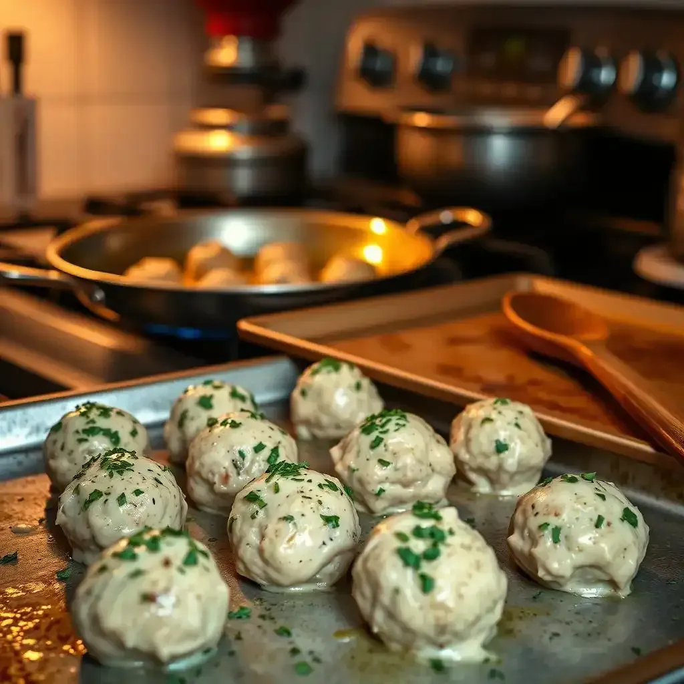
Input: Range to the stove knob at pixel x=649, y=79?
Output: Somewhere near 148.2 centimeters.
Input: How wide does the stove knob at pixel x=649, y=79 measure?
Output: 5.1 centimeters wide.
